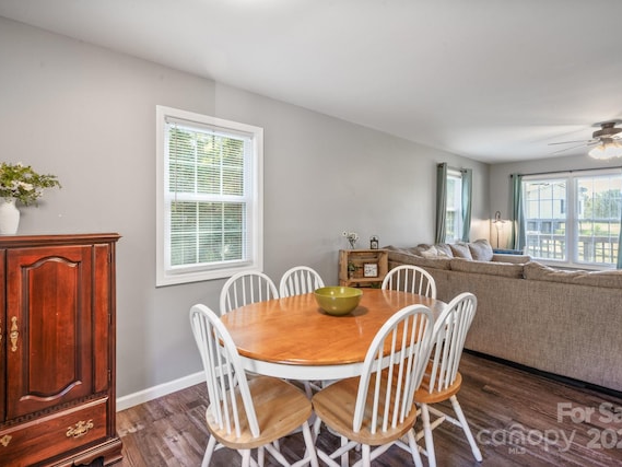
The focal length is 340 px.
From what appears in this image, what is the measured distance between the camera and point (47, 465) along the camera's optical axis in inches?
68.1

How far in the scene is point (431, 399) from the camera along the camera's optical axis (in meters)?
1.66

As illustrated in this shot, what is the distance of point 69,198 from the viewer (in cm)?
221

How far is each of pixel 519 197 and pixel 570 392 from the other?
476cm

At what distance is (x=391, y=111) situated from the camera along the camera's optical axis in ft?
11.8

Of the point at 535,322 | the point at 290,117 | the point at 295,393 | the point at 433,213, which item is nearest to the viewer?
the point at 295,393

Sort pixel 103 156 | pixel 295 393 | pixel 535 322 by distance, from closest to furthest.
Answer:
pixel 295 393
pixel 103 156
pixel 535 322

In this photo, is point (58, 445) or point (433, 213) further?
point (433, 213)

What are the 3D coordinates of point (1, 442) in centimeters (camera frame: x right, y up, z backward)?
(-145, -98, -162)

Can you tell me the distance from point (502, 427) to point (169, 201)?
2834 mm

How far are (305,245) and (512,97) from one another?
8.10ft

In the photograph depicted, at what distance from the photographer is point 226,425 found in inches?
55.4

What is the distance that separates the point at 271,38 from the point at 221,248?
1.72 m

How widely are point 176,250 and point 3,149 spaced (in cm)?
119

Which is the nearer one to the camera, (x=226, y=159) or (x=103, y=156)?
(x=103, y=156)

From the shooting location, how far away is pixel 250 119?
3.08 m

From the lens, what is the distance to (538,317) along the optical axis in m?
2.79

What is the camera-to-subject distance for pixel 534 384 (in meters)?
2.71

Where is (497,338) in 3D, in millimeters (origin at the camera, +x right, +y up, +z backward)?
(1713, -961, -3032)

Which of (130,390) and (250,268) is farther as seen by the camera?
(250,268)

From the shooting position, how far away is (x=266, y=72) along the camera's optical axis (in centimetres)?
268

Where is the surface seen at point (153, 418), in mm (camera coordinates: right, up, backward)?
(-1068, -1257, -2320)

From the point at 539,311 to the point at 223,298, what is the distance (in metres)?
2.57
